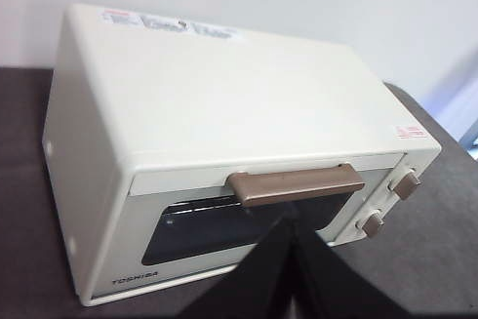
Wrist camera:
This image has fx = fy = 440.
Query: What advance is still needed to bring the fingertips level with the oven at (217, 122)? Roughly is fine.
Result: The approach depth from the fingertips to the oven at (217, 122) is about 24 cm.
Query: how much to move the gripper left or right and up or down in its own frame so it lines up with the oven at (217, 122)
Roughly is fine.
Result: To line the gripper up with the oven at (217, 122) in its own frame, it should move 6 cm to the left and 4 cm down.
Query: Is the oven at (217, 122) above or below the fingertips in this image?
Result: In the image, the oven at (217, 122) is above the fingertips.
